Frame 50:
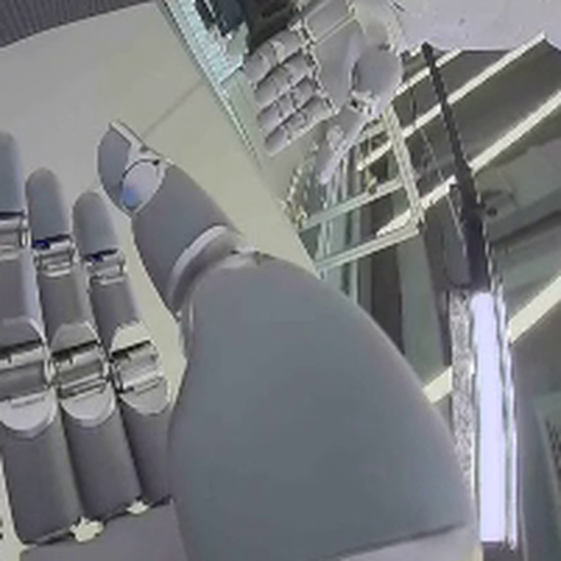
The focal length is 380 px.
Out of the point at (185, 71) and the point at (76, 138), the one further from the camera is the point at (185, 71).
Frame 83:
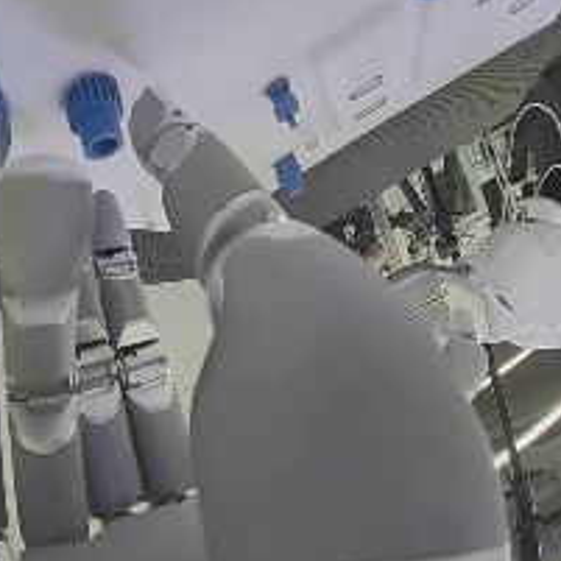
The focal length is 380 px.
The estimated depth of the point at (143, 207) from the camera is 23.9 cm.
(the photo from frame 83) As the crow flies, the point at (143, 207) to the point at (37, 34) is 15.5 cm.
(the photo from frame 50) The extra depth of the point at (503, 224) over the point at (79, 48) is 227.5 cm.
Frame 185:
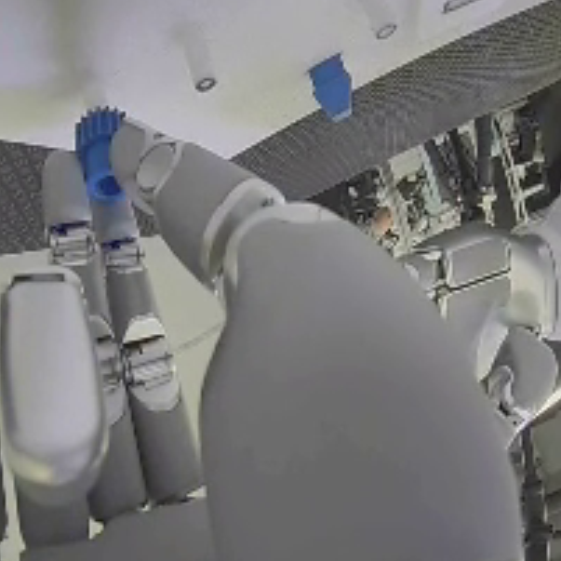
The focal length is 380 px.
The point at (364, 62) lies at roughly 19.8 cm from the camera.
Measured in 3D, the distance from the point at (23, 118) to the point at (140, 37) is 5.2 cm.
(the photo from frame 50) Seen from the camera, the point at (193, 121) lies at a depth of 125.9 cm.
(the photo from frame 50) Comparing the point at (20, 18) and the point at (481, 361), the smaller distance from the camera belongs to the point at (20, 18).
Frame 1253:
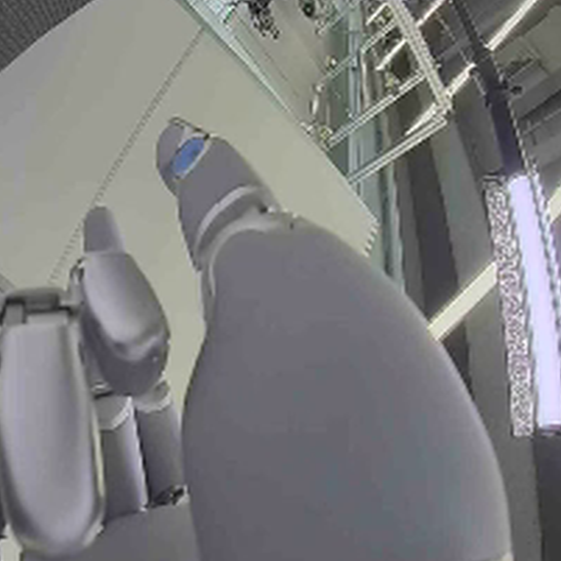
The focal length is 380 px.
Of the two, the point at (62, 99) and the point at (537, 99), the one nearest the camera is the point at (62, 99).
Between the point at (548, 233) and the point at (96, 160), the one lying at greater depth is the point at (96, 160).
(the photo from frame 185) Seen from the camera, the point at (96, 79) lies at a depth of 11.7 cm.
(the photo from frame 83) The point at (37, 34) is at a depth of 8.7 cm.
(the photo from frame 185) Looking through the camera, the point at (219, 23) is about 12.0 cm away.
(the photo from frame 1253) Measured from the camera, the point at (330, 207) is 145.9 cm away.
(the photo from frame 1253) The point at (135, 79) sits 111.7 cm from the camera.
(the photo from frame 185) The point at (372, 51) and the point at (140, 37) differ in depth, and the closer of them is the point at (140, 37).
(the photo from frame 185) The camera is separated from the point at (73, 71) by 10.6 cm.
